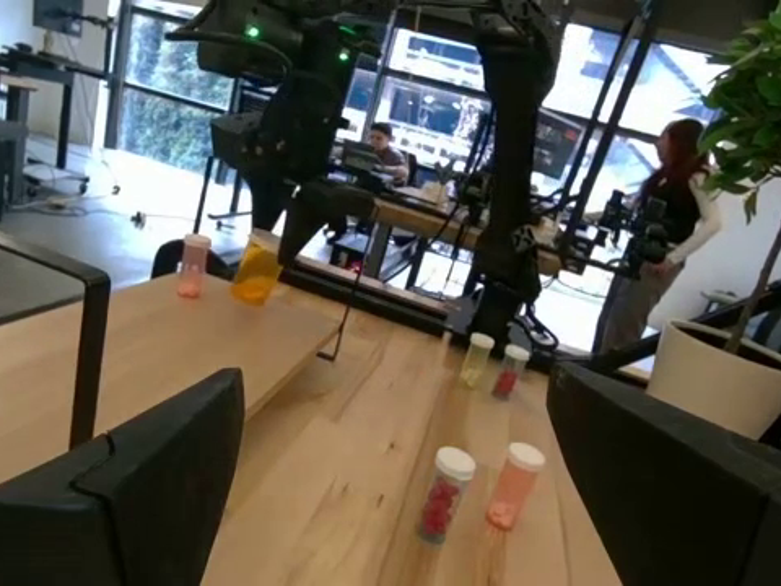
I need to know whether the pink bottle at (524, 463) is less than 700 mm from the hand's fingertips. Yes
